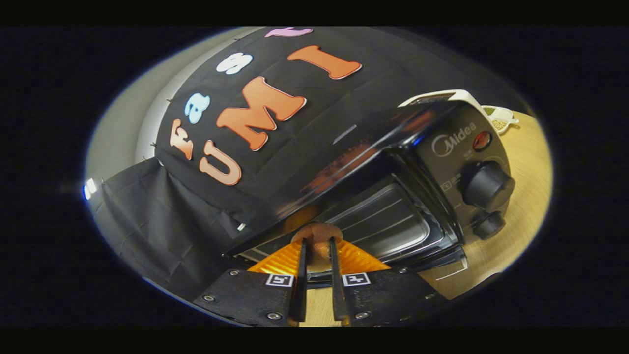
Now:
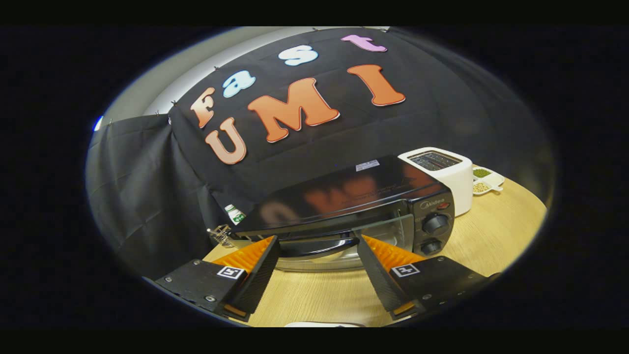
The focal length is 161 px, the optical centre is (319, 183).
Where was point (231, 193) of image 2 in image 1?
[251, 212]
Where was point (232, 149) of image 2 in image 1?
[226, 170]
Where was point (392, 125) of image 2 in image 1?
[368, 89]
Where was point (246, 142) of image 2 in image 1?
[235, 159]
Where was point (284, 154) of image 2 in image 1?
[276, 159]
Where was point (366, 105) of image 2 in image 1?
[327, 82]
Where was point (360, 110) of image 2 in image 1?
[324, 88]
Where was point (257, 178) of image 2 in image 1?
[263, 192]
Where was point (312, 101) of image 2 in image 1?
[272, 97]
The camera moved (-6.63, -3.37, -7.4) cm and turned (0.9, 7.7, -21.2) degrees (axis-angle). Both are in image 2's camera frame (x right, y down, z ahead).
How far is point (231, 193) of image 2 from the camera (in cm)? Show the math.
Match in image 1: (251, 212)
Lens distortion: too large to triangulate
Depth: about 100.6 cm
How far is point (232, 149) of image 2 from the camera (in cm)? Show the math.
Match in image 1: (226, 170)
Lens distortion: too large to triangulate
Depth: about 83.5 cm
